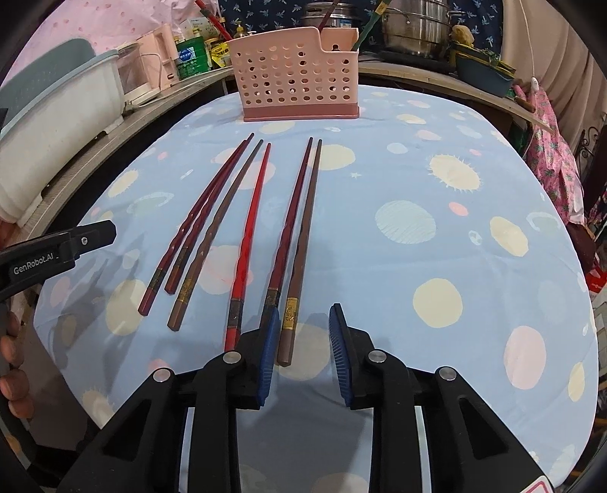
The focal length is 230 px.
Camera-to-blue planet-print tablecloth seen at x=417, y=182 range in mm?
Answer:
197 mm
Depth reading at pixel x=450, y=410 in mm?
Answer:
47 mm
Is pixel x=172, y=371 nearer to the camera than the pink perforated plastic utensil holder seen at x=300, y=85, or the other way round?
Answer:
pixel x=172, y=371
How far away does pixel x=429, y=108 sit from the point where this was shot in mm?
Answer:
333 mm
